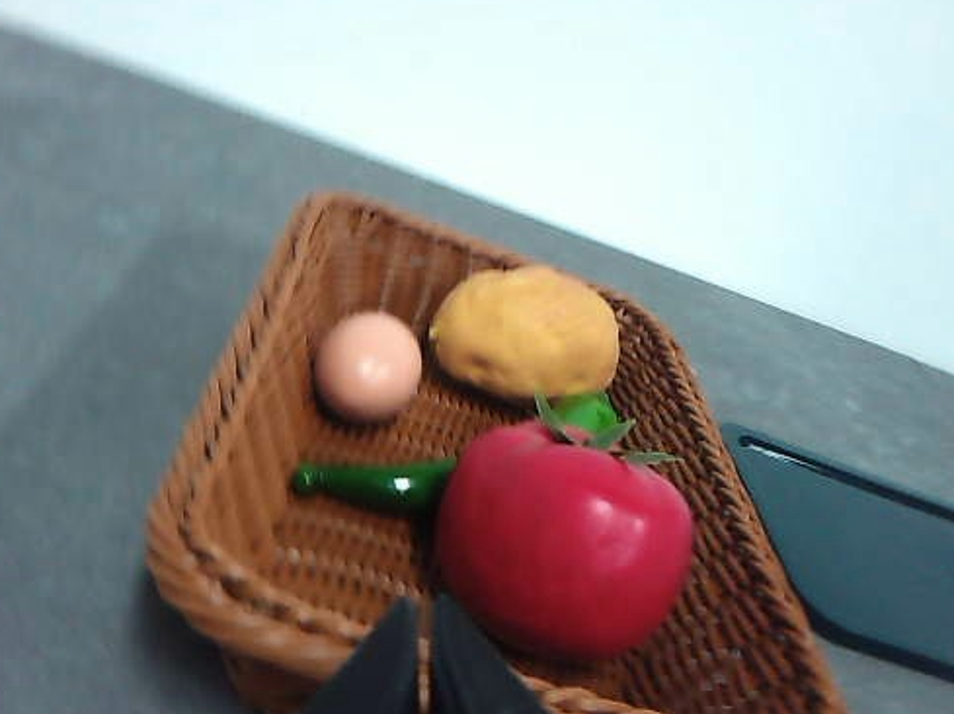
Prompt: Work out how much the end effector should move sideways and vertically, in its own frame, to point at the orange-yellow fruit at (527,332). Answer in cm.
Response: right by 4.4 cm, down by 3.2 cm

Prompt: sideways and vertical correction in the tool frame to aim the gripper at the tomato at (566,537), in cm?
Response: right by 3.9 cm, down by 5.0 cm

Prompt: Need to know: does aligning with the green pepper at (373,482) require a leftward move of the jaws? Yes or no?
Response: yes

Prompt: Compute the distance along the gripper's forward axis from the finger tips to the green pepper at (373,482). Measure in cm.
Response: about 17.8 cm

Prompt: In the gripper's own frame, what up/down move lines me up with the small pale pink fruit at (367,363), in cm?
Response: down by 3.1 cm

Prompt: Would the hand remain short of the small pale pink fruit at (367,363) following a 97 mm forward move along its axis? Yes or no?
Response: yes

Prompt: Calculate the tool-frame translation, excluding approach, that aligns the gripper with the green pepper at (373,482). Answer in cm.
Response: left by 1.9 cm, down by 6.2 cm

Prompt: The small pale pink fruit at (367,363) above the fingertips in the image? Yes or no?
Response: yes

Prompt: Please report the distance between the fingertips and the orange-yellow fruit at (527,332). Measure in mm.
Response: about 272 mm

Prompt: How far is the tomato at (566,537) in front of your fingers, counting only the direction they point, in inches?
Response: about 4.6 in

